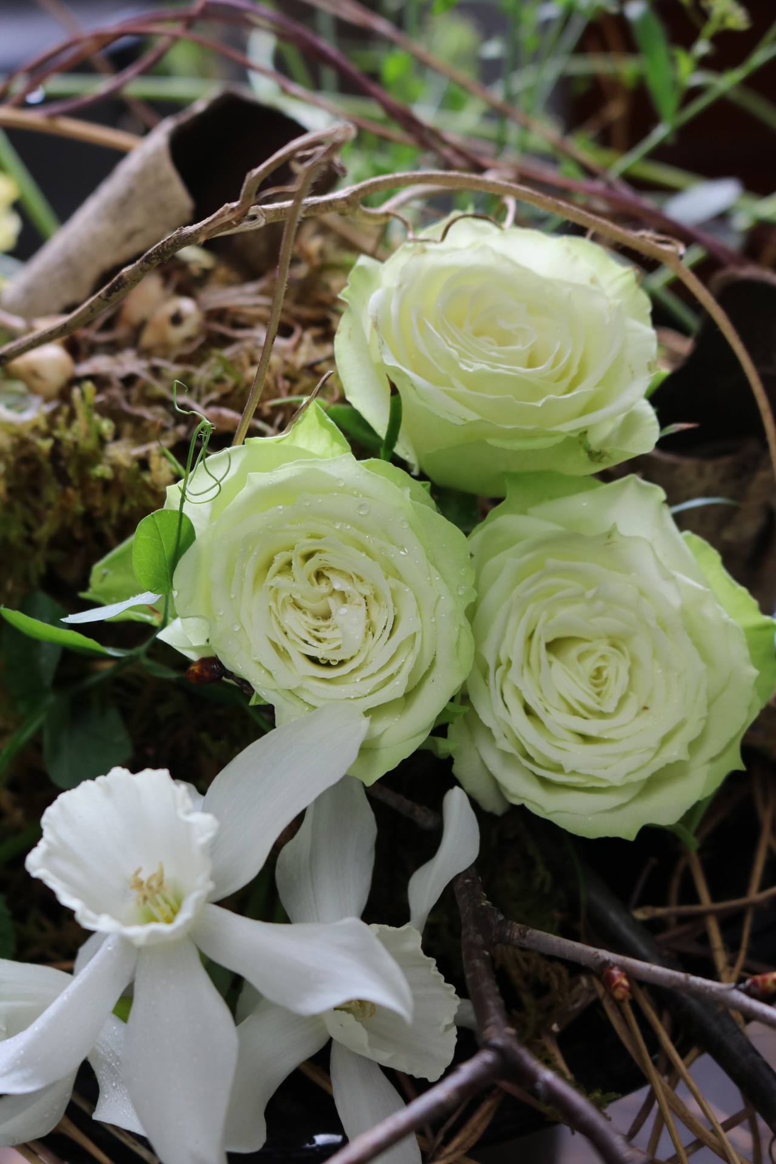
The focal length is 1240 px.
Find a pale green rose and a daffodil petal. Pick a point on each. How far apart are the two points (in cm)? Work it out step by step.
Pale green rose: at (326, 587), depth ≈ 22.4 cm
Daffodil petal: at (306, 961), depth ≈ 20.7 cm
Gap in the image plane ≈ 6.3 cm
Depth gap = 22.4 - 20.7 = 1.7 cm
Straight-line distance = √(gap in the image plane² + depth gap²) = √(6.3² + 1.7²) = 6.5 cm
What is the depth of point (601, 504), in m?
0.246
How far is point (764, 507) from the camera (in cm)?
31.5
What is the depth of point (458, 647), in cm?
22.5
